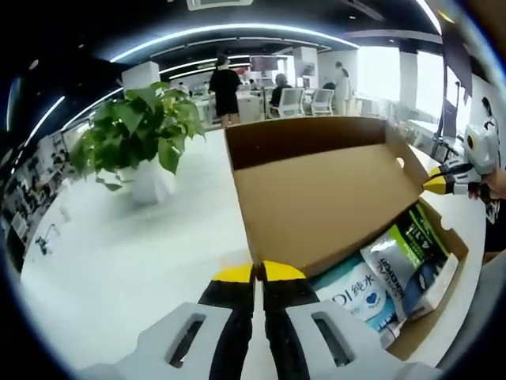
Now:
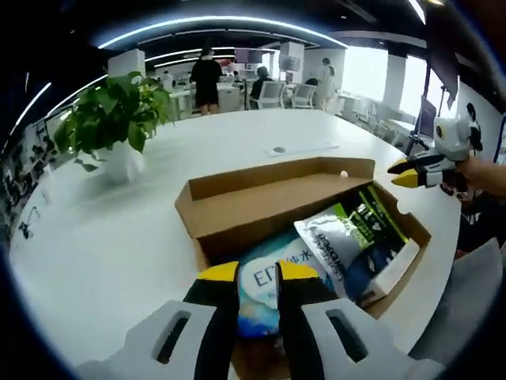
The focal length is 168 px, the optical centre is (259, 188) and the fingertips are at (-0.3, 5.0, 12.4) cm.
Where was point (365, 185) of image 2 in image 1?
[414, 204]
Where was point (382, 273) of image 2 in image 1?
[430, 289]
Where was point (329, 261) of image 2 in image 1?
[390, 284]
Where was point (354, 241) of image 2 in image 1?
[409, 261]
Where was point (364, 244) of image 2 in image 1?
[417, 263]
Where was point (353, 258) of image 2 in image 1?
[408, 278]
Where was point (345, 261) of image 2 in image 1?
[402, 282]
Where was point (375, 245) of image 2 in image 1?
[425, 263]
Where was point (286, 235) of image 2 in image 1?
[350, 261]
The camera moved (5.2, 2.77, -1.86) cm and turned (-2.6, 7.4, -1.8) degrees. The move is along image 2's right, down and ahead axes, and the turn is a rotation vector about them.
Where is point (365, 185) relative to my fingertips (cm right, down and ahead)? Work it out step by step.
In image 1: (414, 204)
Lens distortion: too large to triangulate
Estimated depth: about 23.9 cm
Right of the camera: about 17.8 cm
Down from the camera: about -0.5 cm
From the fingertips = (right, down, depth) - fingertips = (17.8, -0.5, 23.9) - (-0.3, 5.0, 12.4) = (18.1, -5.5, 11.5) cm
If I closed now, would that point be between the fingertips? no
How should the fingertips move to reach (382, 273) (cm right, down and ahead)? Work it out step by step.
In image 1: (430, 289)
Lens distortion: too large to triangulate
Estimated depth: about 14.0 cm
Right of the camera: about 14.7 cm
Down from the camera: about 10.1 cm
From the fingertips = (right, down, depth) - fingertips = (14.7, 10.1, 14.0) - (-0.3, 5.0, 12.4) = (15.0, 5.1, 1.6) cm
If I closed now, would that point be between the fingertips? no
